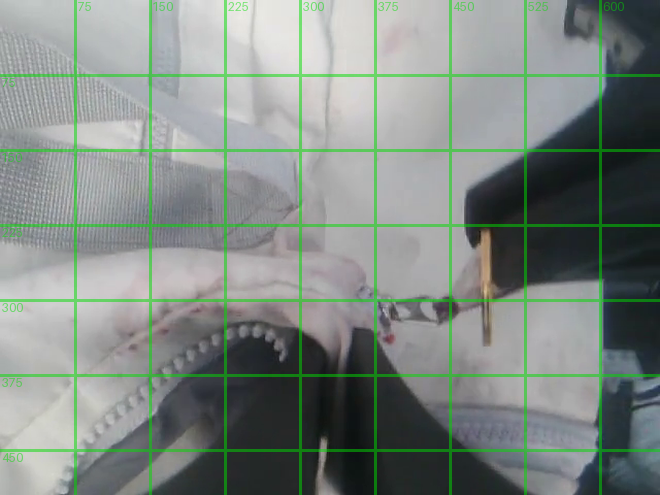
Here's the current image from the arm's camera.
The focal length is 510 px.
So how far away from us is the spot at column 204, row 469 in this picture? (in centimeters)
6.4 centimeters
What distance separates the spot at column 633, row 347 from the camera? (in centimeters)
47.0 centimeters
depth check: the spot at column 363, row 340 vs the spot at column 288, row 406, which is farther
the spot at column 363, row 340
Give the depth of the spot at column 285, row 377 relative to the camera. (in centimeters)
9.1 centimeters
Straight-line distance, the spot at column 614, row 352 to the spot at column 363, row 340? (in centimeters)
46.8 centimeters
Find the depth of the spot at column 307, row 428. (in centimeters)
7.7 centimeters
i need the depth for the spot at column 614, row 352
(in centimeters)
48.3 centimeters
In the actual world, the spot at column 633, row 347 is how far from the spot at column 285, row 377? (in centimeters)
48.3 centimeters
